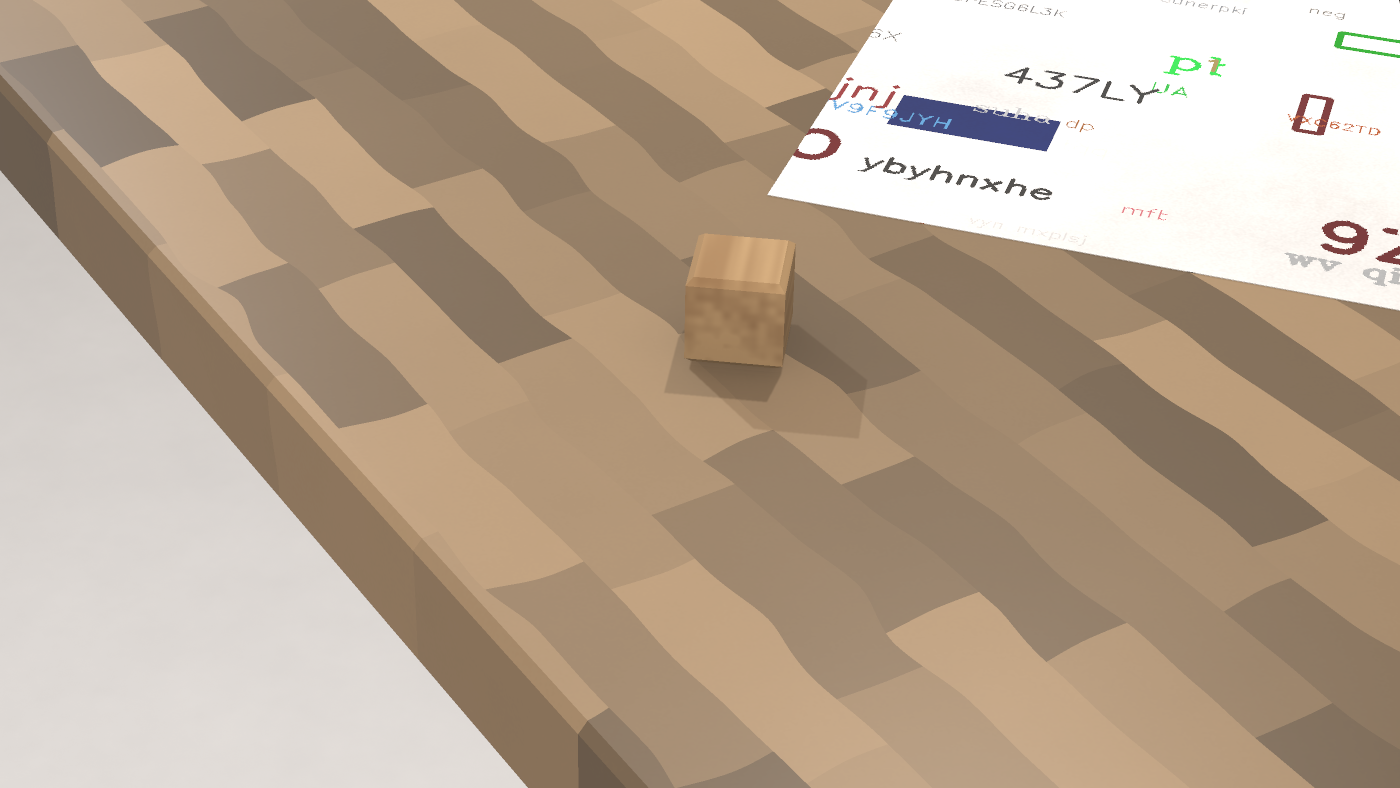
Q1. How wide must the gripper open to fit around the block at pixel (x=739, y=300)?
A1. approximately 2.1 centimetres

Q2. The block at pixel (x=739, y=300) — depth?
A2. approximately 52.6 centimetres

